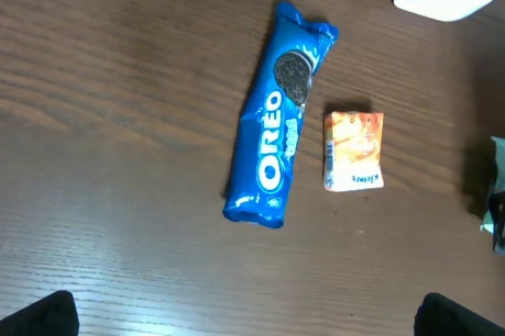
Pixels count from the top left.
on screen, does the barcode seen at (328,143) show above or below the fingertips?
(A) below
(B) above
B
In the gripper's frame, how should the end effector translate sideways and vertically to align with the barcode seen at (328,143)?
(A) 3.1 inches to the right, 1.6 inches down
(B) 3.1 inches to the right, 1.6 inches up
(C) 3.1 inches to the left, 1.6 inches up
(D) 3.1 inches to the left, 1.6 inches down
A
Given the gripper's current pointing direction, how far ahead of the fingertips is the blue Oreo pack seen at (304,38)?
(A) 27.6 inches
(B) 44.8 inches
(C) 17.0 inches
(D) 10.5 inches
D
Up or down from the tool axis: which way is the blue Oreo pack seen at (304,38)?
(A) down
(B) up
B
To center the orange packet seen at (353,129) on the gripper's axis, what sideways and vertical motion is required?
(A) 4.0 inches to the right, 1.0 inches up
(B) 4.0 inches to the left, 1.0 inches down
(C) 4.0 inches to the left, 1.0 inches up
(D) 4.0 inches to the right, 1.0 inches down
D
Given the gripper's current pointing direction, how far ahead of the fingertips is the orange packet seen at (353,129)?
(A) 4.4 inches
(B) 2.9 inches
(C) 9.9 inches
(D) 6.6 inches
C
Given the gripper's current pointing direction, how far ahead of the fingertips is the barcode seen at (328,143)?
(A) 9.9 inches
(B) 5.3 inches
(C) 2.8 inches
A
